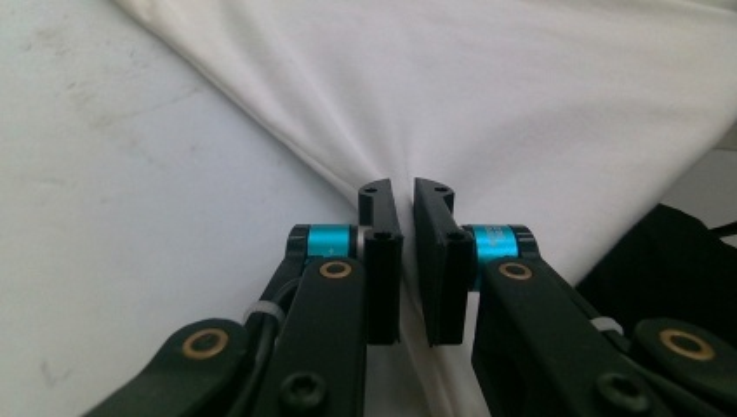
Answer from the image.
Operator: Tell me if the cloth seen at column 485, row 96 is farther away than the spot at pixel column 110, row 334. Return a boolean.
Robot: true
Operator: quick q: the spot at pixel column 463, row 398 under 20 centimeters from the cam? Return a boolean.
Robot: true
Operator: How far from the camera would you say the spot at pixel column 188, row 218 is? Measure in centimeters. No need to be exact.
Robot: 12 centimeters
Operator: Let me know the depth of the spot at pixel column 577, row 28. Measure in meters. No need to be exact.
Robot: 0.21 meters
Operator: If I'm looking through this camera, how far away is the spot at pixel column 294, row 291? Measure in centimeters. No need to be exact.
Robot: 8 centimeters
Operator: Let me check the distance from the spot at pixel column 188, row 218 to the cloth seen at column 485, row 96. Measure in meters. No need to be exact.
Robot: 0.13 meters
